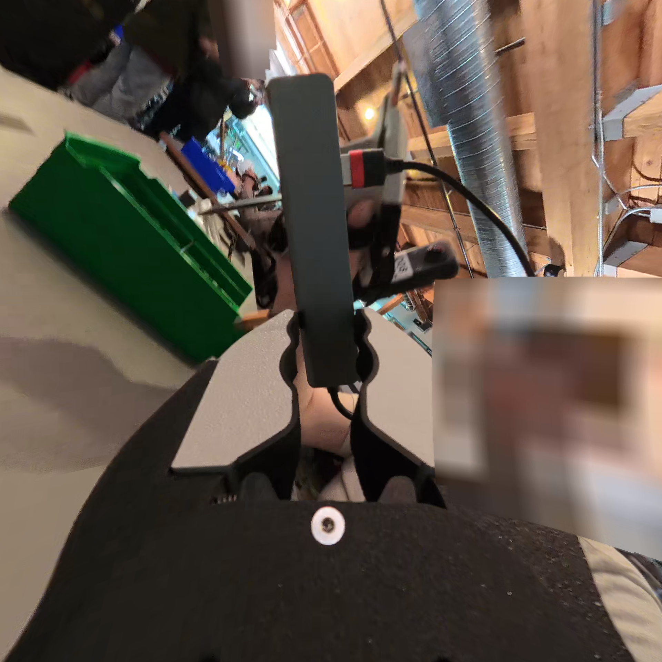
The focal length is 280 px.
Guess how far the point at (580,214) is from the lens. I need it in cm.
227.9cm

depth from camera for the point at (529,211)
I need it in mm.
3283mm

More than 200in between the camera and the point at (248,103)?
no

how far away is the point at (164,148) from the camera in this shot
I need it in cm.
154.1cm

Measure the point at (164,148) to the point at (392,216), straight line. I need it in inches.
74.3in

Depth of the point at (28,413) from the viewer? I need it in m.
0.191m

